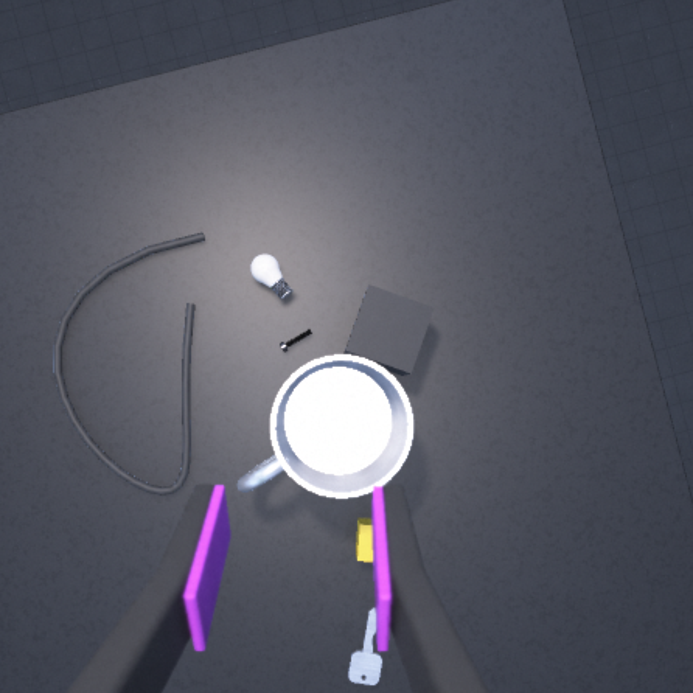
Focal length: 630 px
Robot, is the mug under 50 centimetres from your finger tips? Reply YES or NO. YES
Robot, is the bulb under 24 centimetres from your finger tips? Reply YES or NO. NO
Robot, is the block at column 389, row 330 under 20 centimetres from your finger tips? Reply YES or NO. NO
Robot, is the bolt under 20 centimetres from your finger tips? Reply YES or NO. NO
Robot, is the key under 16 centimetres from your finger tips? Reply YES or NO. NO
